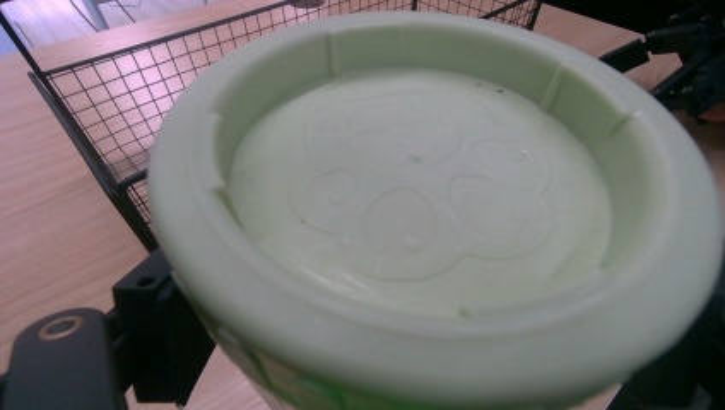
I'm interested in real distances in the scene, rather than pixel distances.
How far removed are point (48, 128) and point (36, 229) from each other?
126mm

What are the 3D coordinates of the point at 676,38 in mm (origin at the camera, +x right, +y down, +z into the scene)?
(259, -138, 305)

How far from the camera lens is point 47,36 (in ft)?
6.085

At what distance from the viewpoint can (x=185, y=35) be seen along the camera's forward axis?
0.280 meters

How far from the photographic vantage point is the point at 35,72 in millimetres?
230

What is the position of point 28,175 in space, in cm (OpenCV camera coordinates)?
(-25.5, -2.3, 28.1)

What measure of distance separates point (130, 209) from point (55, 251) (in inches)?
4.44

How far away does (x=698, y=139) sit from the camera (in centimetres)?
30.4

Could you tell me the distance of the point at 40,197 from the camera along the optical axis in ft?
0.870

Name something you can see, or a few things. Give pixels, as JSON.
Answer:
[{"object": "black wire basket", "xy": [94, 94]}, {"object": "green container", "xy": [419, 212]}]

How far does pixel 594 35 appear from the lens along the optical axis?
439 millimetres

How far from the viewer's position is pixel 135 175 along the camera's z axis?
16.0 centimetres

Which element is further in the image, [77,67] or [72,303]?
[77,67]

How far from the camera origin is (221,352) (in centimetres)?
19.0

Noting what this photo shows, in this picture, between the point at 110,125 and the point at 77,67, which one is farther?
the point at 110,125

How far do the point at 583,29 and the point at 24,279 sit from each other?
0.584 m

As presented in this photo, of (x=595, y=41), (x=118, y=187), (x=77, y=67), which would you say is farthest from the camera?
(x=595, y=41)

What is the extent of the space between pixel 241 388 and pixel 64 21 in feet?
8.531
